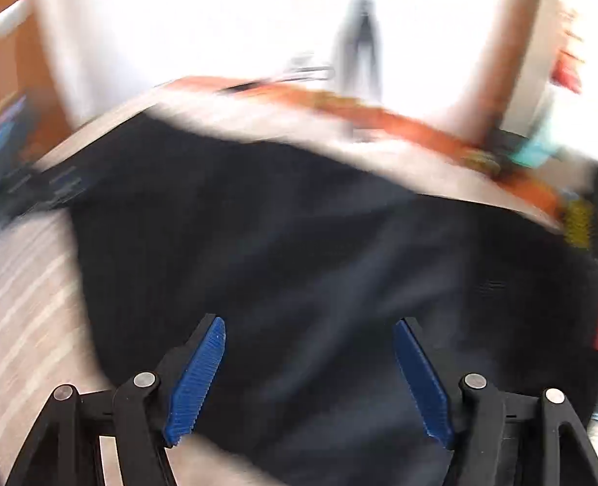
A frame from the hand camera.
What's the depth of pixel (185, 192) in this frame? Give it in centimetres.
The depth is 27.1 centimetres.
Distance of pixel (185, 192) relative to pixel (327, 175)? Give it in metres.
I'd say 0.136 metres.
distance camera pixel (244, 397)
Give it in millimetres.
Its depth is about 148 millimetres.
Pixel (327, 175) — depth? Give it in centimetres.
That's 27.5 centimetres.
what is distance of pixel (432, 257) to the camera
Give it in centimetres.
I'd say 20.6 centimetres.
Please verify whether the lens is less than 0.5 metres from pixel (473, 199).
yes
